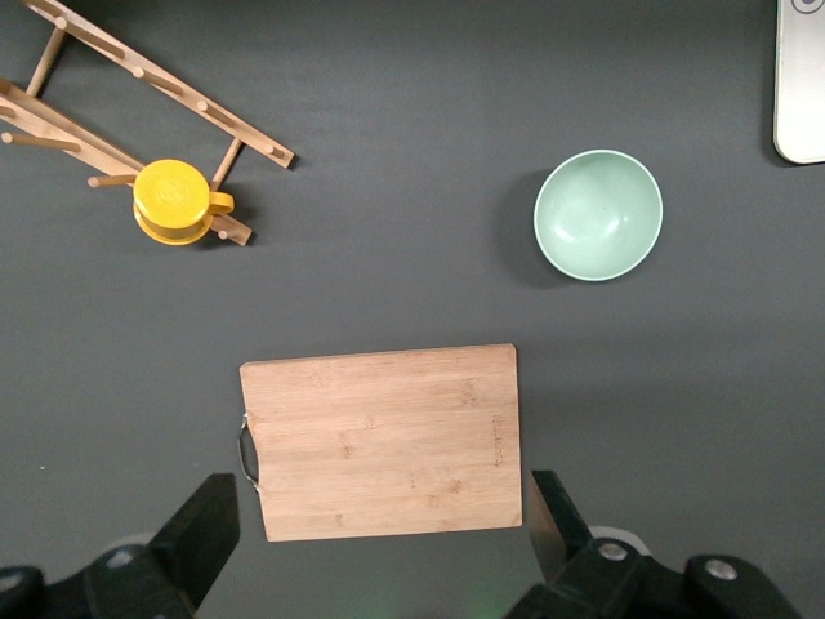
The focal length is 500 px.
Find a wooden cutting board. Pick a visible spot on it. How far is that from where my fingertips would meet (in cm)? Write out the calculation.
Where the fingertips would meet: pixel (384, 504), depth ≈ 16.4 cm
Wooden cutting board: pixel (384, 444), depth ≈ 61.6 cm
Ahead = object depth - fingertip depth = 61.6 - 16.4 = 45.2 cm
Right of the fingertips ≈ -2.9 cm
Down from the fingertips ≈ 9.7 cm
Distance = sqrt(ahead^2 + right^2 + down^2) = sqrt(45.2^2 + (-2.9)^2 + 9.7^2) = 46.3 cm
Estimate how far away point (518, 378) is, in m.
0.61
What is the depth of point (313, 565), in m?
0.67
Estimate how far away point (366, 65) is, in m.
0.55
